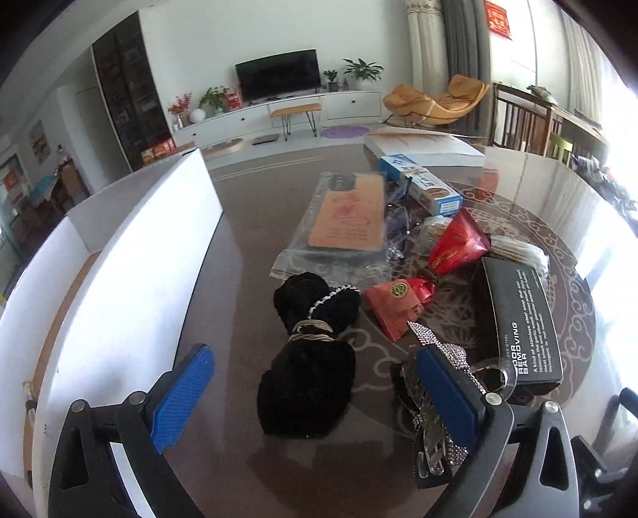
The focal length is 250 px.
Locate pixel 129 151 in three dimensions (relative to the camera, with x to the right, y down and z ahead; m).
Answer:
(-2.409, -1.601, 2.232)

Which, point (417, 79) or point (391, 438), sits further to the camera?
point (417, 79)

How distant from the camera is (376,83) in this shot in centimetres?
203.0

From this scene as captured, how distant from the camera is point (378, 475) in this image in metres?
0.10

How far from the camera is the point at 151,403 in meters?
0.06

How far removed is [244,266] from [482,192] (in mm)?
344

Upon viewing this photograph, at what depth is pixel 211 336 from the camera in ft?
0.62

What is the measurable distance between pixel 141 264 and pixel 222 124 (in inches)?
109.00

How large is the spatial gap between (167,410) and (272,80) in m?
2.93

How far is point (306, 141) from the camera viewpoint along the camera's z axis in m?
2.05

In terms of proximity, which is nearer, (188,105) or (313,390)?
(313,390)

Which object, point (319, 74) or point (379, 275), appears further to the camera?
point (319, 74)

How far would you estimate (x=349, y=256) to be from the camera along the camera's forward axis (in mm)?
216

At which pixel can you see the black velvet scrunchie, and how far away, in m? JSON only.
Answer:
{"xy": [309, 359], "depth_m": 0.127}

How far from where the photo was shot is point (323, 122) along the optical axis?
229.3 cm

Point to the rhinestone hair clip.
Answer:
(457,356)

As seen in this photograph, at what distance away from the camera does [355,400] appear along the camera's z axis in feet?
0.47

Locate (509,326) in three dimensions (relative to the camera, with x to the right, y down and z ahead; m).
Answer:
(0.126, 0.034, 0.117)

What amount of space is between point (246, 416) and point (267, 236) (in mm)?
188
